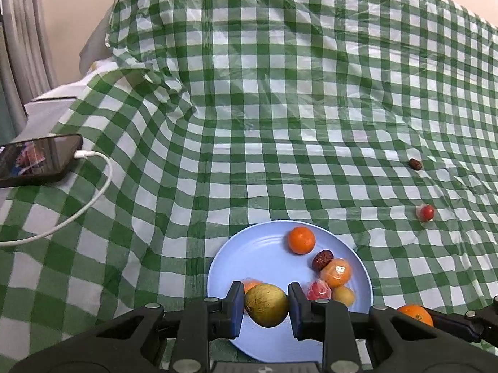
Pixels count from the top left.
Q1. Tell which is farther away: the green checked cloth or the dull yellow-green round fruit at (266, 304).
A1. The green checked cloth

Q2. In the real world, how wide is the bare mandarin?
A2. 3.8 cm

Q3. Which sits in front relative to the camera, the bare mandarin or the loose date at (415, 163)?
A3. The bare mandarin

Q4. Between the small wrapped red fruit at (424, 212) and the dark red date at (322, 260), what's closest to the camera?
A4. The dark red date

